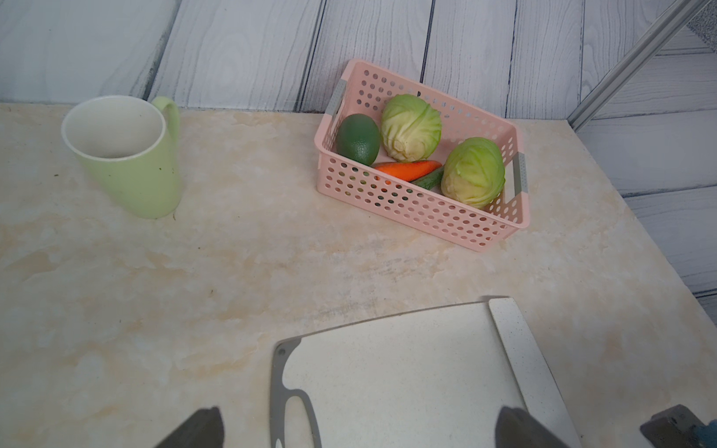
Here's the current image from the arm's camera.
How far does the empty green mug at (128, 166) lie from the point of view of this shot? Reply in plain English.
=> The empty green mug at (128, 166) is at a depth of 263 millimeters.
How far does the surface at (212, 258) lie from the point of view of this shot? Reply in plain English.
=> The surface at (212, 258) is at a depth of 330 millimeters.
How far does the surface at (465, 282) lie from the point of view of this shot? Reply in plain English.
=> The surface at (465, 282) is at a depth of 406 millimeters.
How far does the surface at (355, 255) lie from the point of view of this shot? Reply in plain English.
=> The surface at (355, 255) is at a depth of 383 millimeters.
How far does the avocado at (359, 138) lie from the point of view of this shot? Reply in plain English.
=> The avocado at (359, 138) is at a depth of 410 millimeters.
How far does the pink basket at (421, 225) lie from the point of view of this shot? Reply in plain English.
=> The pink basket at (421, 225) is at a depth of 419 millimeters.
Tell me the distance between the camera and the surface at (697, 251). Reply in plain English.
=> The surface at (697, 251) has a depth from the camera of 572 millimeters.
